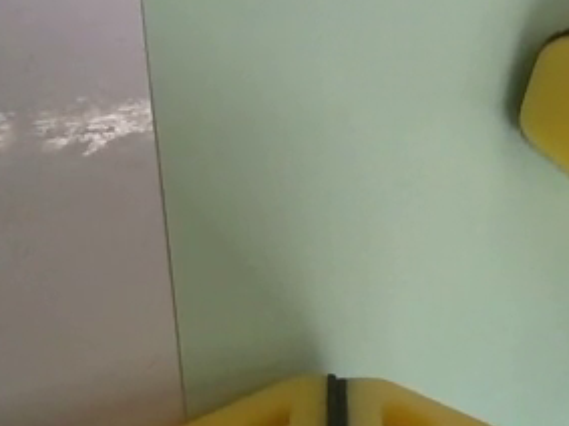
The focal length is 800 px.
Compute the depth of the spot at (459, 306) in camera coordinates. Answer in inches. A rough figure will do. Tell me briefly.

5 inches, roughly.

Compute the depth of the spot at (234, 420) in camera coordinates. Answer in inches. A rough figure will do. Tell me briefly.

3 inches, roughly.

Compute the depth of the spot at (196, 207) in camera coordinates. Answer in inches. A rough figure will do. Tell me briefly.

3 inches, roughly.

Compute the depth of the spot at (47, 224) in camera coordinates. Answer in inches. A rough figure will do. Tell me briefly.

3 inches, roughly.

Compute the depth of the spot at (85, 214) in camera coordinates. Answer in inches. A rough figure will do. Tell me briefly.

3 inches, roughly.

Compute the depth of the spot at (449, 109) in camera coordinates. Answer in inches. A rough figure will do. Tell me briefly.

4 inches, roughly.

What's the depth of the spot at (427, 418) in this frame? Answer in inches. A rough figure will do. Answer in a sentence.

The depth is 3 inches.

